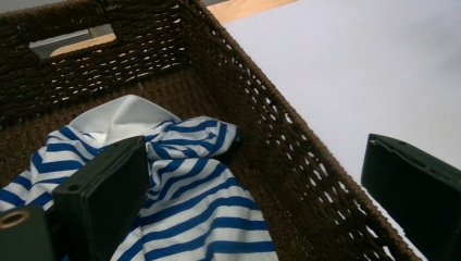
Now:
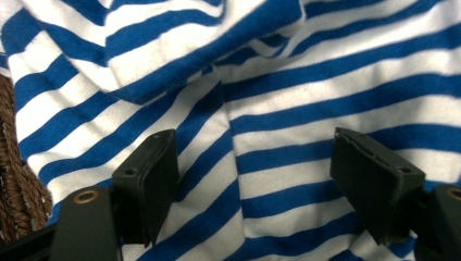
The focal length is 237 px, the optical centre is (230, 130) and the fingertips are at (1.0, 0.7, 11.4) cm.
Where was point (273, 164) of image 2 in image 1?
[165, 254]
